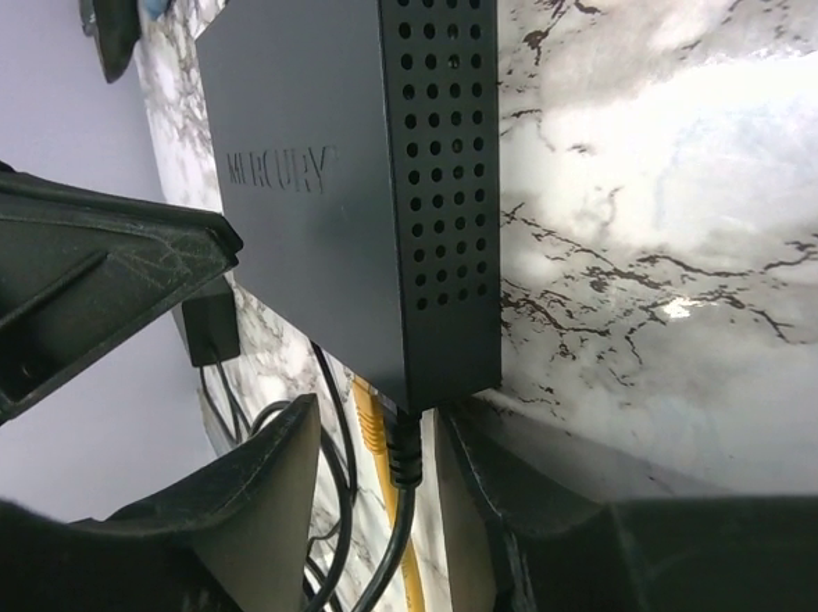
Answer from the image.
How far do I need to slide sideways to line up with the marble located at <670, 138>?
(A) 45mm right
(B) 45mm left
A
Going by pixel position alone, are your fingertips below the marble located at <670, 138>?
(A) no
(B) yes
B
